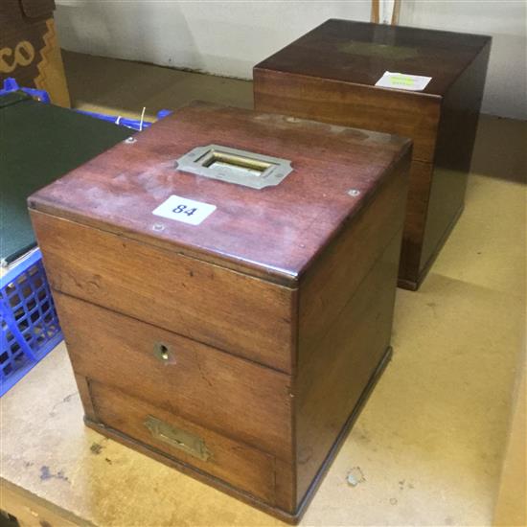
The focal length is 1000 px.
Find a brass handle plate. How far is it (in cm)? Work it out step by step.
Pixel: (235, 166)
Edge pixels: (177, 159), (289, 172)
Apparent size = √((289 - 177)² + (172 - 159)²) = 113 px
True size ≈ 8.1 cm
Distance from the camera = focal length · true size / apparent size = 1000 · 8.1 / 113 = 71.7 cm
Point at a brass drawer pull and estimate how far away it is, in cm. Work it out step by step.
Pixel: (177, 438)
Edge pixels: (145, 421), (210, 455)
Apparent size = √((210 - 145)² + (455 - 421)²) = 73 px
True size ≈ 5.5 cm
Distance from the camera = focal length · true size / apparent size = 1000 · 5.5 / 73 = 75.3 cm
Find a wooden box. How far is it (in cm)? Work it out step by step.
Pixel: (419, 116)
Edge pixels: (319, 26), (463, 204)
Apparent size = √((463 - 319)² + (204 - 26)²) = 229 px
True size ≈ 21.3 cm
Distance from the camera = focal length · true size / apparent size = 1000 · 21.3 / 229 = 93.0 cm
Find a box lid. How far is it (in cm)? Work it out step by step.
Pixel: (236, 209)
Edge pixels: (29, 200), (408, 160)
Apparent size = √((408 - 29)² + (200 - 160)²) = 381 px
True size ≈ 26.2 cm
Distance from the camera = focal length · true size / apparent size = 1000 · 26.2 / 381 = 68.8 cm
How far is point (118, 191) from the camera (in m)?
0.686
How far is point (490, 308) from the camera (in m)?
0.938
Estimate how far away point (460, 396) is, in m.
0.833
